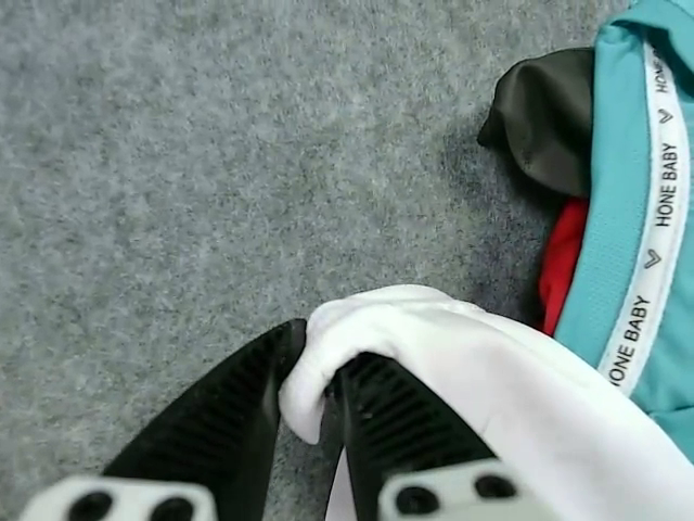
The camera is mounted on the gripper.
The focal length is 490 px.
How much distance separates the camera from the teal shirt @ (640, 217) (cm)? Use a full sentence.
The camera sees the teal shirt @ (640, 217) at a depth of 14.9 cm.
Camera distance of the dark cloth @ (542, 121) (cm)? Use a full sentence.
The dark cloth @ (542, 121) is at a depth of 16.9 cm.
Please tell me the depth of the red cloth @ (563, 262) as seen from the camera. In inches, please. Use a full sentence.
In camera coordinates, the red cloth @ (563, 262) has a depth of 6.4 in.
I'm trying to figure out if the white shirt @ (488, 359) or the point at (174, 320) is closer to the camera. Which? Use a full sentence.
Depth-wise, of the white shirt @ (488, 359) and the point at (174, 320), the nearer is the white shirt @ (488, 359).
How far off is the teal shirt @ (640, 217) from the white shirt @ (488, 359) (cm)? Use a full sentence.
Measured point to point, the white shirt @ (488, 359) and the teal shirt @ (640, 217) are 6.8 cm apart.
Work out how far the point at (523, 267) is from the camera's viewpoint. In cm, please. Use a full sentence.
Measured from the camera, the point at (523, 267) is 19.3 cm away.
